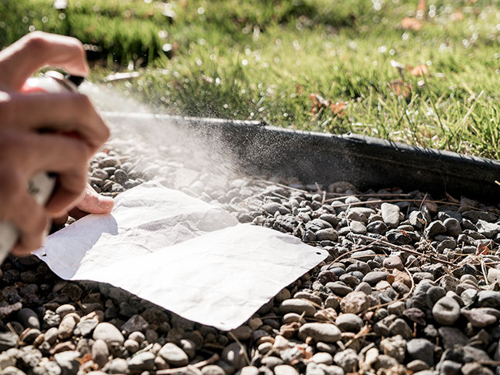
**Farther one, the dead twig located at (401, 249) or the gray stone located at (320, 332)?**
the dead twig

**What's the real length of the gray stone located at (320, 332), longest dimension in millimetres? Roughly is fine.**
31mm

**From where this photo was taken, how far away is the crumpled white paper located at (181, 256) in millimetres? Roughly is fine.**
571mm

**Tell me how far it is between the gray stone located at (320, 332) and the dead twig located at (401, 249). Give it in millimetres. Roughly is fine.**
139mm

